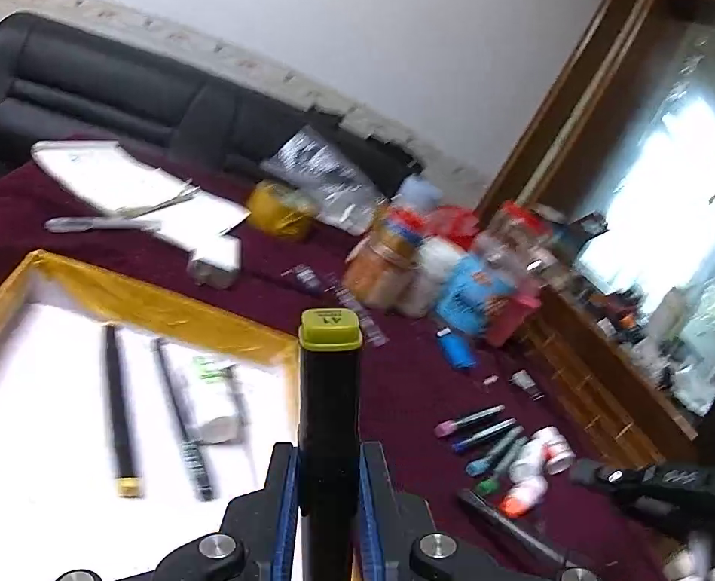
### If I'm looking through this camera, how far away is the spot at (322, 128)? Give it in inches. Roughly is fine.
Around 65 in.

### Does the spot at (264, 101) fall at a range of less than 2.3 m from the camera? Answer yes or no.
yes

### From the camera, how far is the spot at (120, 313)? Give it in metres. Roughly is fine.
Roughly 0.32 m.

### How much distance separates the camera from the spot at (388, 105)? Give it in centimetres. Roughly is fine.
Depth: 183 cm.

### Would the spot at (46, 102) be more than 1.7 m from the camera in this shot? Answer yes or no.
no

